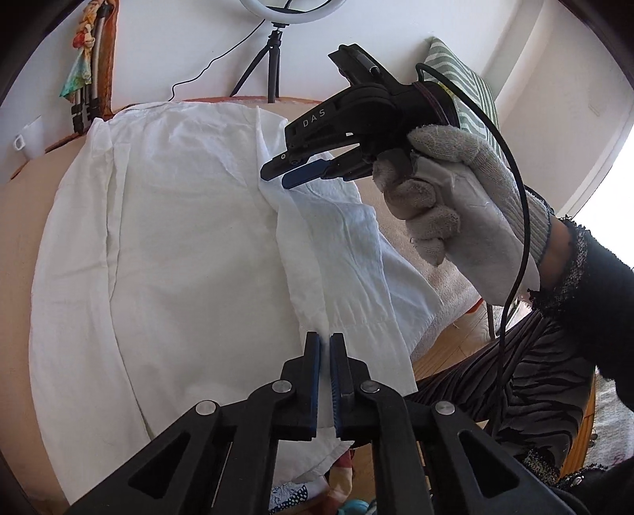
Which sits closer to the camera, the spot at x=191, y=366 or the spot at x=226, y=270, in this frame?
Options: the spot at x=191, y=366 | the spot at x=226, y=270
the spot at x=191, y=366
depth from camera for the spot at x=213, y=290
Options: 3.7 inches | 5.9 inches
5.9 inches
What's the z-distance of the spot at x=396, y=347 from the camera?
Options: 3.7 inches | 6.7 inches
6.7 inches
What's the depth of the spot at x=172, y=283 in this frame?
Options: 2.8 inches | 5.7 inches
5.7 inches
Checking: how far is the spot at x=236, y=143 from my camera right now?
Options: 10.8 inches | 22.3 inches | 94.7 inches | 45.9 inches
10.8 inches
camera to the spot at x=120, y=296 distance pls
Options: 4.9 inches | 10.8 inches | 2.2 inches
4.9 inches
